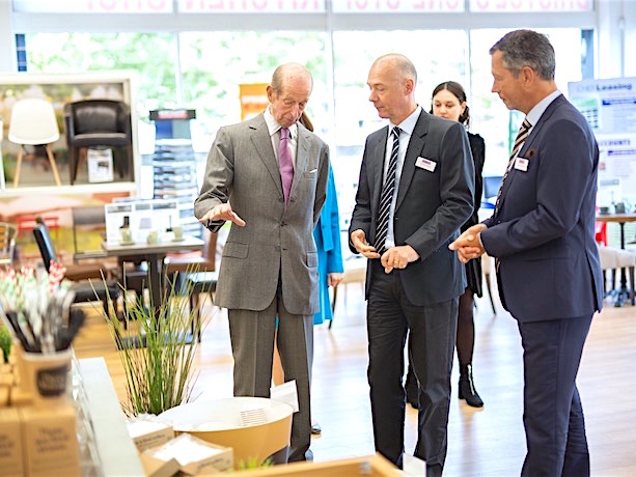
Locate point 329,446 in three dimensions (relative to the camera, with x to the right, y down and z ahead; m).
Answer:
(0.06, 1.05, 4.37)

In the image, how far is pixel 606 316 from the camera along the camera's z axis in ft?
24.7

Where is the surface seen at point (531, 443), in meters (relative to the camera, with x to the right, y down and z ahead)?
(0.75, 0.72, 3.06)

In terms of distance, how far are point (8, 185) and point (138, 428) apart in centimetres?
714

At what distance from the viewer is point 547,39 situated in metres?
2.99

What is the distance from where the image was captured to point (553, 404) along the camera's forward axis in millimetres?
2988

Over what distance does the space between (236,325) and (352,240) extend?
601 mm

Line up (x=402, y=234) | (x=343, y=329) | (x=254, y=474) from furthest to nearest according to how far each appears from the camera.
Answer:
(x=343, y=329) → (x=402, y=234) → (x=254, y=474)

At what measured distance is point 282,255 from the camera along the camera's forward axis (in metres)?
3.57

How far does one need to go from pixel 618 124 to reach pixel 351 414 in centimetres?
602

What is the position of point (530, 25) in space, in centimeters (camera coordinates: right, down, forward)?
(283, -283, 1154)

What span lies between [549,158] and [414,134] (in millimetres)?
738

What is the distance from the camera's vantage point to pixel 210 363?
6.43m

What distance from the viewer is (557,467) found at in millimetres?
3027

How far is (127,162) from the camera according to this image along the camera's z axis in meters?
8.59

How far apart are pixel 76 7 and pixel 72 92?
1.88 meters

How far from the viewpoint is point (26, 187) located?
334 inches

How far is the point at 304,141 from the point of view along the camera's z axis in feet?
12.1

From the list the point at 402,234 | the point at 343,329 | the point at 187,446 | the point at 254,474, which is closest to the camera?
the point at 254,474

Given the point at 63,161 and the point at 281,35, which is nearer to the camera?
the point at 63,161

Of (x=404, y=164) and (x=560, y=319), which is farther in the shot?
(x=404, y=164)

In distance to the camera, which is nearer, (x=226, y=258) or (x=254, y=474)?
(x=254, y=474)

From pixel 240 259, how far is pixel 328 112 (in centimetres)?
770
